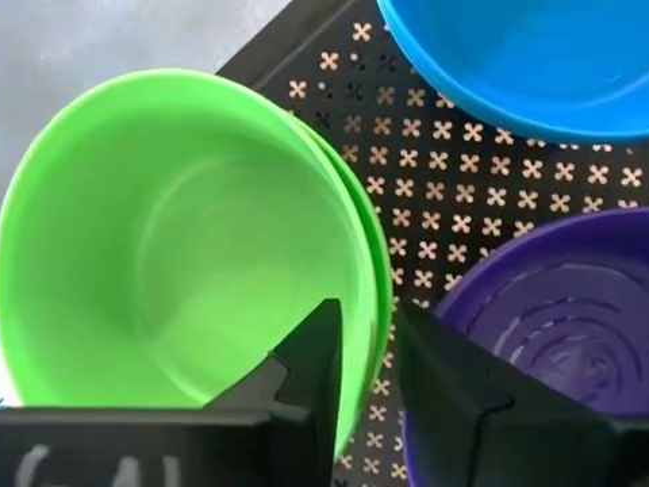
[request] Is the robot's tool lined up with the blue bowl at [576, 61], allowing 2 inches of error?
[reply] no
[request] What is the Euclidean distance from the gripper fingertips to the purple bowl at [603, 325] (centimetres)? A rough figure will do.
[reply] 10 centimetres
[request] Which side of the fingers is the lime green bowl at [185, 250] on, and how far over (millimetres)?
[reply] 58 millimetres to the left
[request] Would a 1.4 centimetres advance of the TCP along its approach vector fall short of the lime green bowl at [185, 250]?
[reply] yes
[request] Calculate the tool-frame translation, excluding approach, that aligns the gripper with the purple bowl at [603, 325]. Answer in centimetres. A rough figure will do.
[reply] 9 centimetres to the right, then 3 centimetres down
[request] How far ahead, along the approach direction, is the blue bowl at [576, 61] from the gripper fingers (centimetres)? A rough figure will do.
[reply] 7 centimetres
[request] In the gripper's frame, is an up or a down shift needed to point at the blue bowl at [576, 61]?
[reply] up
